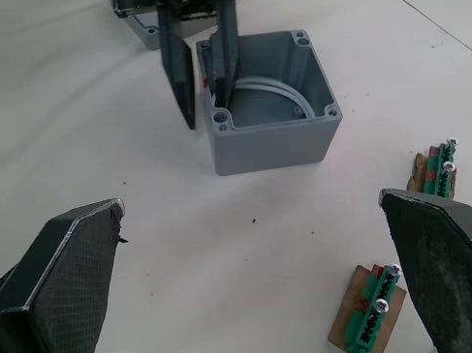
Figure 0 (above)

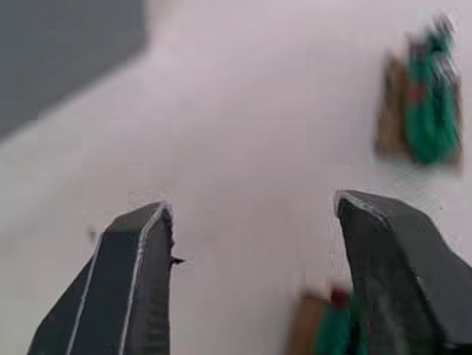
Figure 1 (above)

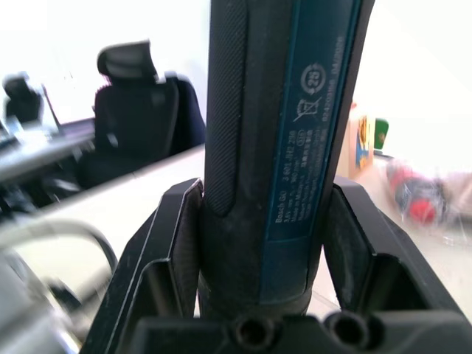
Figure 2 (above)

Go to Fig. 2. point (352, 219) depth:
2.6 in
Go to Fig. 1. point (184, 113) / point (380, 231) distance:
4.0 in
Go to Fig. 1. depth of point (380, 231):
3.2 in
